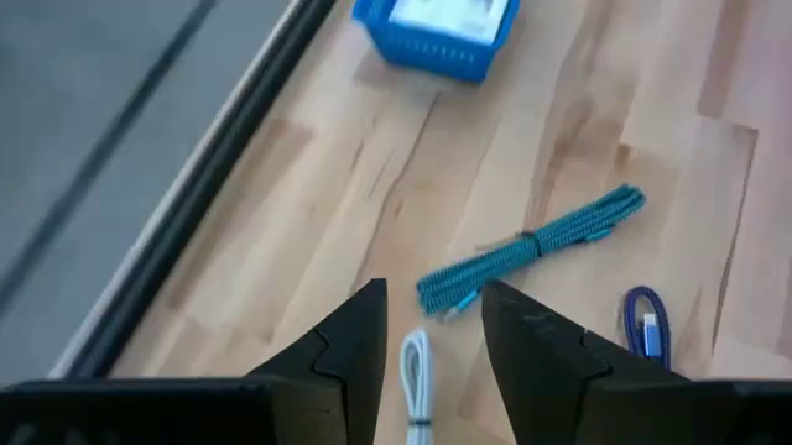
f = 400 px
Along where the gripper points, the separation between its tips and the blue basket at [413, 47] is 25.3cm.
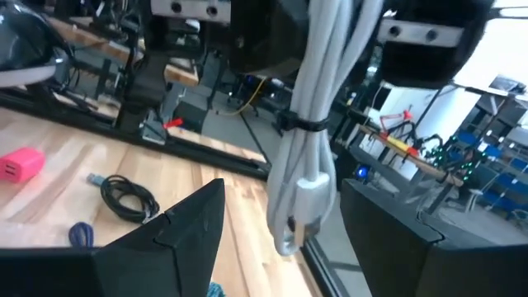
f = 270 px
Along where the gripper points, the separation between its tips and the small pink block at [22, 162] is 22.6cm.
